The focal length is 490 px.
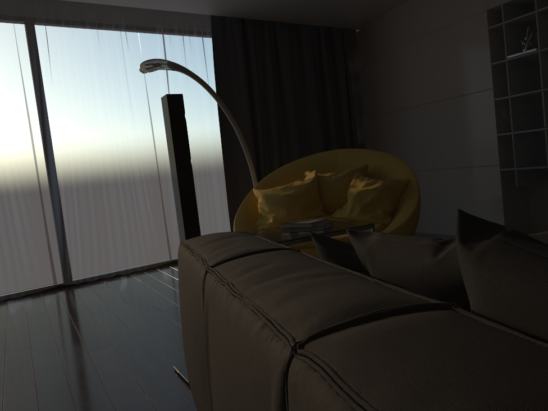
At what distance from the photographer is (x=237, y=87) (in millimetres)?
5378

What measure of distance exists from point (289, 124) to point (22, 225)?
9.37 feet

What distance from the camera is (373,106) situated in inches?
237

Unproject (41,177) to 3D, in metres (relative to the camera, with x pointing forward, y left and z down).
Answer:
(4.73, 2.10, -0.25)

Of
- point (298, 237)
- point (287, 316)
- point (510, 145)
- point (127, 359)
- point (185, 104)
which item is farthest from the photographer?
point (185, 104)

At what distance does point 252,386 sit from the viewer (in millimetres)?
819

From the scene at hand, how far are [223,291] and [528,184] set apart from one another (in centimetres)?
401

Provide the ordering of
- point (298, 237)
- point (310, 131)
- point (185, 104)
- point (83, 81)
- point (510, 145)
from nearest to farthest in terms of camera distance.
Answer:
point (298, 237) → point (510, 145) → point (83, 81) → point (185, 104) → point (310, 131)

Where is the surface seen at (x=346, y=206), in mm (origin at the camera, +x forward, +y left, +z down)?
(3805, -561, 7)

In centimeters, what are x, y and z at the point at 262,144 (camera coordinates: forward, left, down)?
(552, 12, -68)

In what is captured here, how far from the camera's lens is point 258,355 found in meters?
0.78

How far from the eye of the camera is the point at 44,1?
476cm

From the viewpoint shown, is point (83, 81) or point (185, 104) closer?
point (83, 81)

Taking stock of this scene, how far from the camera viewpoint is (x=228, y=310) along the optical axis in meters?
1.02

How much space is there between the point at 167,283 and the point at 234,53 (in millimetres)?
2536

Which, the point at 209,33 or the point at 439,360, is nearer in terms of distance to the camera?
the point at 439,360

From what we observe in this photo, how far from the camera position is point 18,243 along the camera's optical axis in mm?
4659

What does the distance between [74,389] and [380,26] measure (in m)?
4.87

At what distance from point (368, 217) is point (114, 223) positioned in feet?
8.93

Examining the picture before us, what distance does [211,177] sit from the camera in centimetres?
564

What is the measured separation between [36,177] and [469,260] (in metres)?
4.72

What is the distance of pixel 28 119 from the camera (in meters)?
4.67

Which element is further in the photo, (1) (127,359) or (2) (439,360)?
(1) (127,359)
